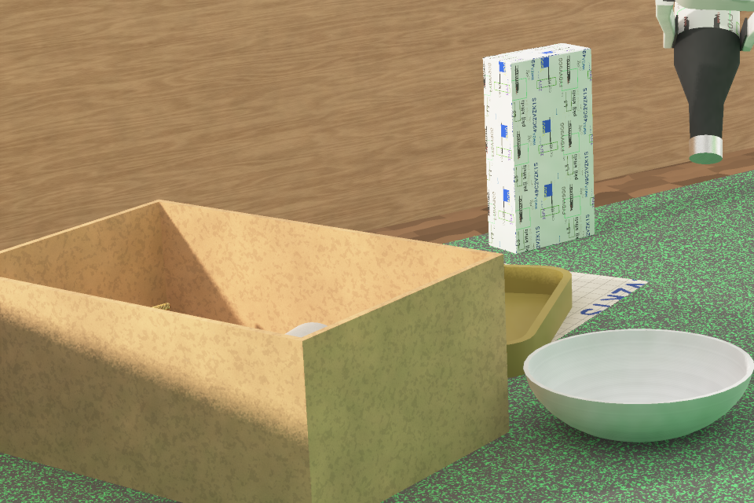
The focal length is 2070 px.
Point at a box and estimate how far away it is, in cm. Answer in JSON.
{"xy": [539, 147], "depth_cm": 173.6}
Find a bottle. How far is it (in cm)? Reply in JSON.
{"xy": [706, 74], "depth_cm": 187.8}
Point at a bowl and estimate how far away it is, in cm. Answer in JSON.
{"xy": [638, 380], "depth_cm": 139.4}
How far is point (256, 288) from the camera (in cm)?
144.7
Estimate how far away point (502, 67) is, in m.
1.712
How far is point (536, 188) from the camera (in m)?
1.743
